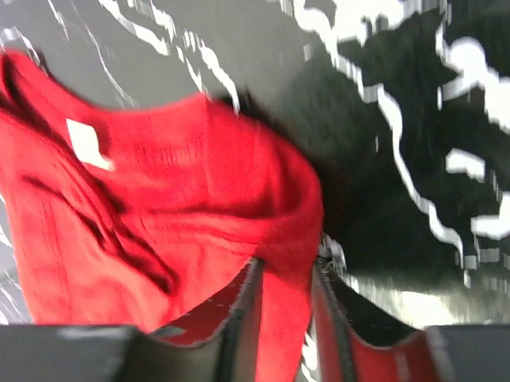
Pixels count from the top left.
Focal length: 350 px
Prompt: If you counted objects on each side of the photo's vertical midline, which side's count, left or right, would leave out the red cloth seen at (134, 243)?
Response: right

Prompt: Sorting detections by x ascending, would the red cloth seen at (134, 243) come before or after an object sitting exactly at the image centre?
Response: before

